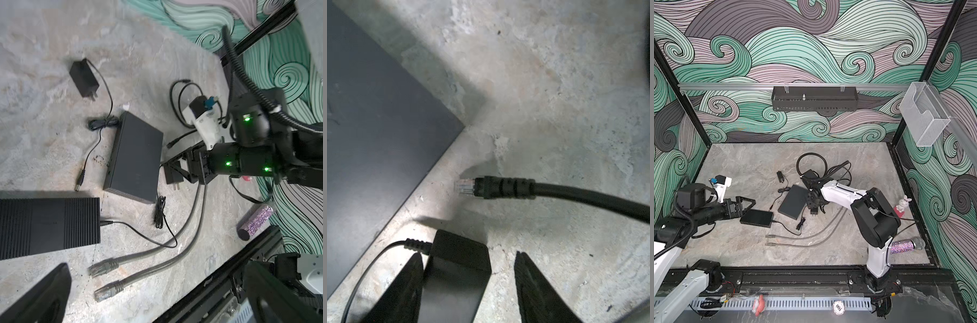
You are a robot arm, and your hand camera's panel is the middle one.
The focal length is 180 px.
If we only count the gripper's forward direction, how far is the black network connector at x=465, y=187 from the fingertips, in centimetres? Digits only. 3.0
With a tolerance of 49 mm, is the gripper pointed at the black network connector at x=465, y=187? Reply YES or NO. YES
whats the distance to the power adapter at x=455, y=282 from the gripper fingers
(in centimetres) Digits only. 1.0
